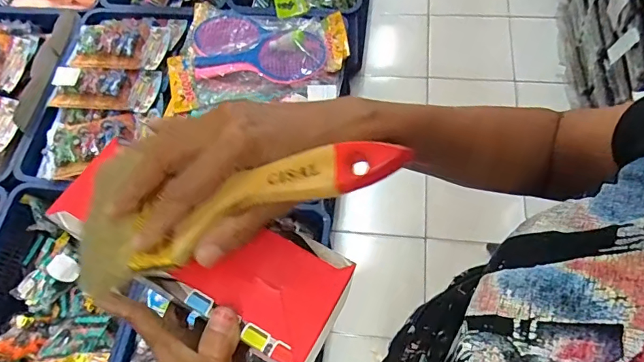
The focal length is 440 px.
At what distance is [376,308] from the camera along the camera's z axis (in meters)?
1.419

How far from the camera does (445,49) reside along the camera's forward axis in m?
1.787

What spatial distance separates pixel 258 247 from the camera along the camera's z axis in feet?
0.875

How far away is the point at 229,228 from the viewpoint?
23.4 cm

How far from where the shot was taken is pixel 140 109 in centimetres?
122.1

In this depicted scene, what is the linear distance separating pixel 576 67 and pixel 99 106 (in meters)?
1.557

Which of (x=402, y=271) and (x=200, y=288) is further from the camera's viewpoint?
(x=402, y=271)

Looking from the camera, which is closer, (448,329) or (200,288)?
(200,288)

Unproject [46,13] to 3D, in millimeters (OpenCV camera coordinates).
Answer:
(-914, -556, 1478)

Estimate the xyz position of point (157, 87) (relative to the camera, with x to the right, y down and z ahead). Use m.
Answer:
(-0.479, -0.270, 1.291)

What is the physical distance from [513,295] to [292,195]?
0.140 metres

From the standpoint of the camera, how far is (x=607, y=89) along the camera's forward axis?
1.267 meters

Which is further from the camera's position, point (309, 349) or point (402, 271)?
point (402, 271)

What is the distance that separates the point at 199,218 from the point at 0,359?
118.1cm

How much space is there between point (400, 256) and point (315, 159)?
123.0cm

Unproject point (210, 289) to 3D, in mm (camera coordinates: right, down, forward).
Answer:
(-64, 62, 255)

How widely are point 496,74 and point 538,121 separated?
1.604 meters

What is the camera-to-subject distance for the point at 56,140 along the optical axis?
117.2 centimetres

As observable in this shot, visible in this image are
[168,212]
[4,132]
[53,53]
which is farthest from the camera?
[53,53]

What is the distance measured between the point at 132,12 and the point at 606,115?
4.886ft

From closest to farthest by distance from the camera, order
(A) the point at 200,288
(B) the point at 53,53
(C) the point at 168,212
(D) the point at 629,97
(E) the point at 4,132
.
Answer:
(C) the point at 168,212 → (A) the point at 200,288 → (D) the point at 629,97 → (E) the point at 4,132 → (B) the point at 53,53

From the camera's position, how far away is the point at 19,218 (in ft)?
3.847

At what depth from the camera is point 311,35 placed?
1247mm
